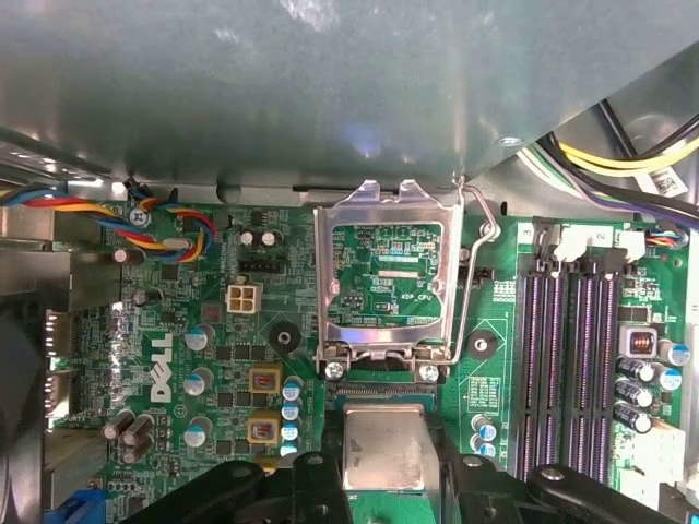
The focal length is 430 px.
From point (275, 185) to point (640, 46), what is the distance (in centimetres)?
13.1

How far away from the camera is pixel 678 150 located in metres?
0.119

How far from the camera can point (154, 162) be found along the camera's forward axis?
0.431 feet

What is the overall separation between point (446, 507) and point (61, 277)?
5.09 inches

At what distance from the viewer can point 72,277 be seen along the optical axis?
0.438ft

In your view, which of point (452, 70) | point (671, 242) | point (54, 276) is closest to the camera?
point (452, 70)

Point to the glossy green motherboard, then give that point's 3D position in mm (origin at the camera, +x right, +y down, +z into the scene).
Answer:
[217, 359], at (-49, 34, 161)

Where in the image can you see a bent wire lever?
(475, 247)

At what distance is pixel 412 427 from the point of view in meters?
0.157

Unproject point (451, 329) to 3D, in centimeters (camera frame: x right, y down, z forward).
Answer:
(3.5, 2.1, 14.9)

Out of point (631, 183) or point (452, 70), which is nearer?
point (452, 70)

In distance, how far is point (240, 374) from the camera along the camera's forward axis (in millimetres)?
163

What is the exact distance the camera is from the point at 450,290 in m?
0.146

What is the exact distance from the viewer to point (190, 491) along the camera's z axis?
0.093 m

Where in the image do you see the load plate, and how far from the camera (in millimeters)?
(327, 273), 142 millimeters

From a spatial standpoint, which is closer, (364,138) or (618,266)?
(364,138)

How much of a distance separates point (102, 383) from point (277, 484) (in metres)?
0.096

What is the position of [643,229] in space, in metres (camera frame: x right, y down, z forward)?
(0.108, -0.014, 0.158)

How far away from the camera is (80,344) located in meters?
0.162

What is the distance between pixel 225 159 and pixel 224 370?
80 mm
